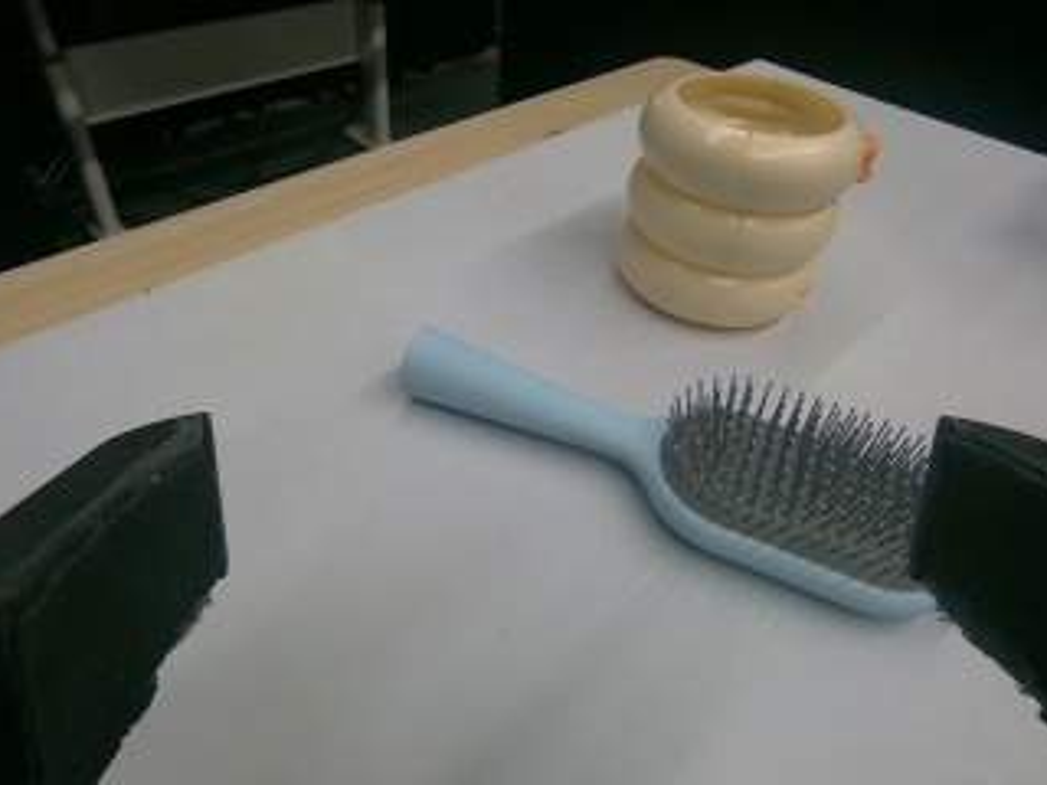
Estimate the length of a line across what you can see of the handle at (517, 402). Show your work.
True span: about 9.9 cm
Edge pixels: (405, 355), (628, 450)
Apparent span = sqrt((628 - 405)^2 + (450 - 355)^2) = 242 px
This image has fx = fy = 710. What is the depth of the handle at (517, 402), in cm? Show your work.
Depth = focal length * true span / apparent span = 710 * 9.9 / 242 = 29.0 cm
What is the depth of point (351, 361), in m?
0.327
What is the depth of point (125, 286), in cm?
39.1
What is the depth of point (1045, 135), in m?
0.597
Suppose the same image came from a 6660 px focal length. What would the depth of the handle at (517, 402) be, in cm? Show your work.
Depth = focal length * true span / apparent span = 6660 * 9.9 / 242 = 272.5 cm
